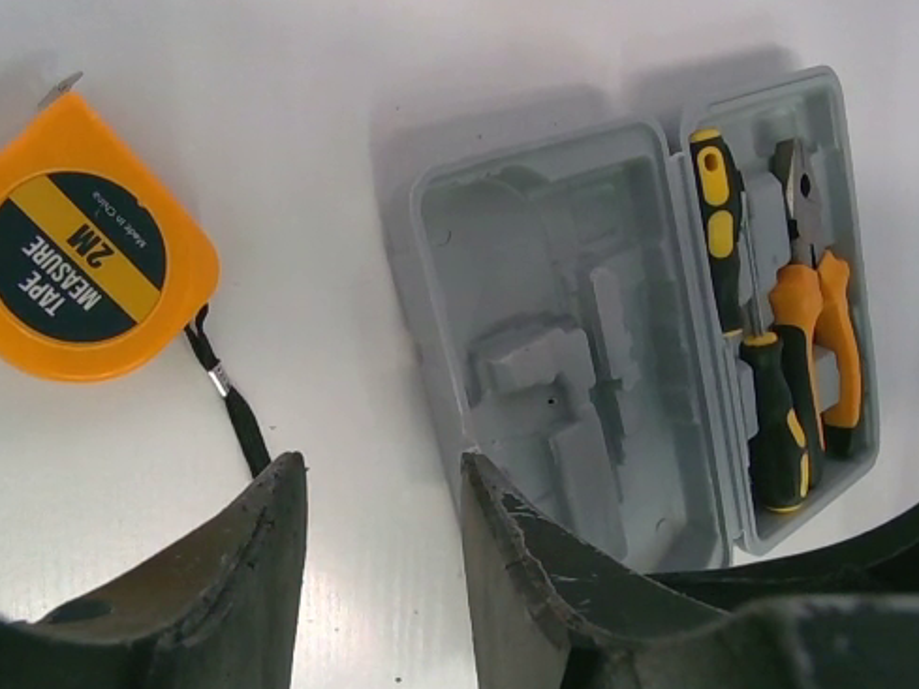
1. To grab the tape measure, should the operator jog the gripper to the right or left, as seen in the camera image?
left
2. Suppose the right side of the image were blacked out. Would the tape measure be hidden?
no
